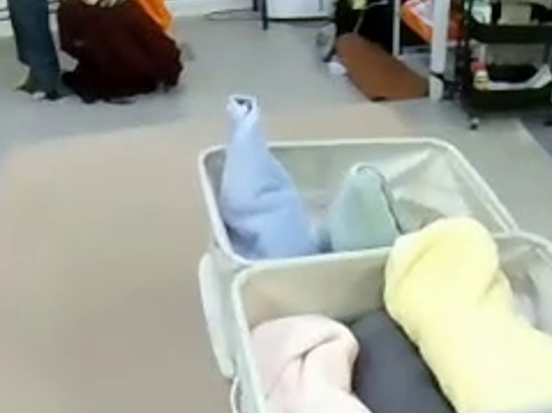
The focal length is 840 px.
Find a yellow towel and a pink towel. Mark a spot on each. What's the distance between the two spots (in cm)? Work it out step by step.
Yellow towel: pixel (449, 294), depth ≈ 65.4 cm
Pink towel: pixel (306, 356), depth ≈ 65.8 cm
Offset in the image plane ≈ 12.2 cm
Depth offset = 65.8 − 65.4 = 0.4 cm
Straight-line distance = √(offset in the image plane² + depth offset²) = √(12.2² + 0.4²) = 12.2 cm
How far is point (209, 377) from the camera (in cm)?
77.8
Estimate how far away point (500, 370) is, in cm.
59.1
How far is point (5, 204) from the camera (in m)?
1.033
